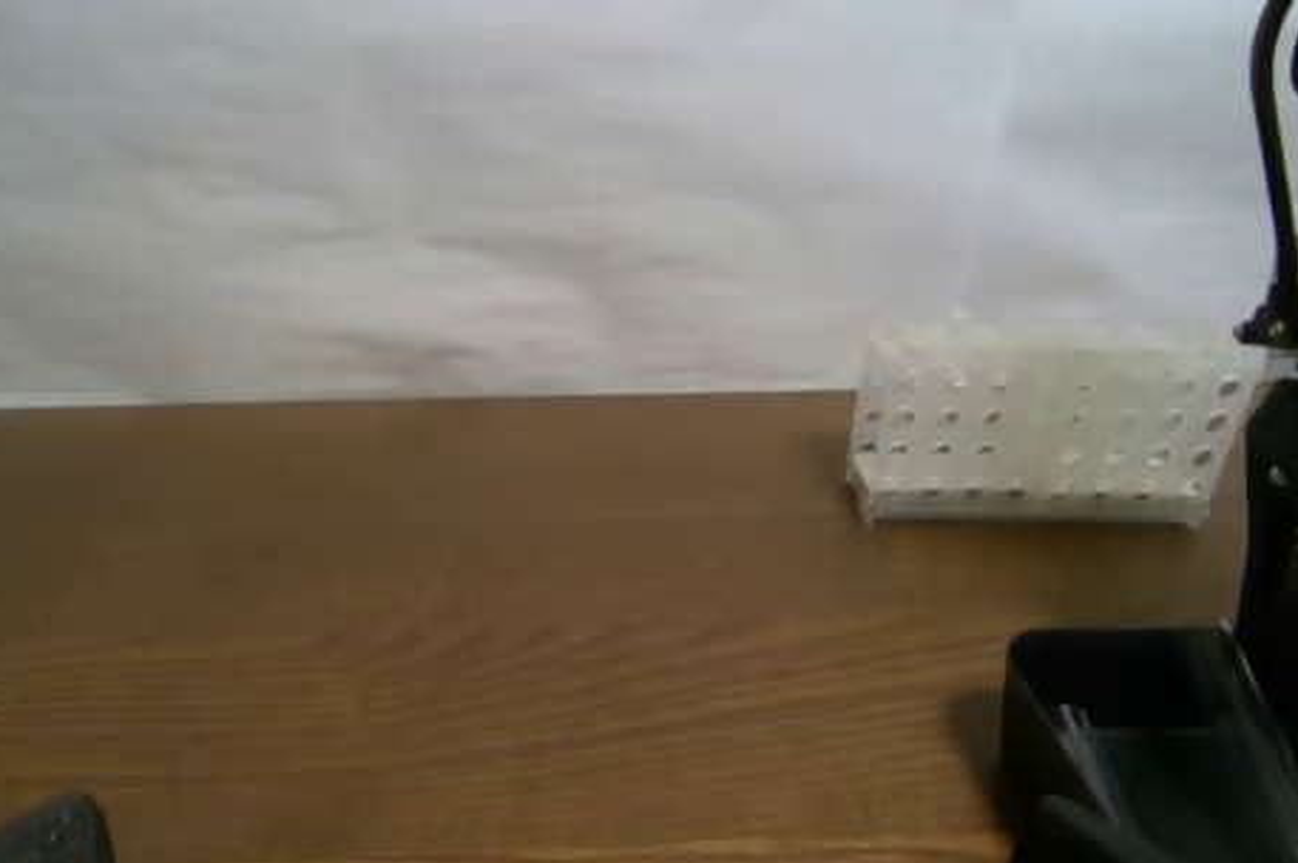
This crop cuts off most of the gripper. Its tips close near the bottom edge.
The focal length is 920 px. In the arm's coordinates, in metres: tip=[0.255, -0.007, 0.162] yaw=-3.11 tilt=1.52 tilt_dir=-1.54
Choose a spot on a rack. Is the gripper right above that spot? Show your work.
Rack: pixel (1052, 427)
Going straight down, the gripper lands: below the picture
Gap right in the picture ≈ 0.238 m
Gap up in the picture ≈ 0.363 m
Picture right, in the arm's axes = (cos(yaw), sin(yaw)) = (cos(-3.11), sin(-3.11)) = (-1.000, -0.032)
Picture up, in the arm's axes = (-sin(yaw), cos(yaw)) = (0.032, -1.000)
Move = gap right * picture right + gap up * picture up = 0.238 * (-1.000, -0.032) + 0.363 * (0.032, -1.000) = (-0.226, -0.371) m
Goal = tip + move = (0.255, -0.007) + (-0.226, -0.371) = (0.029, -0.378) m
Length of the move = sqrt((-0.226)^2 + (-0.371)^2) = 0.434 m
Lined up (within 0.02 m)? 0.434 >= 0.02, so no
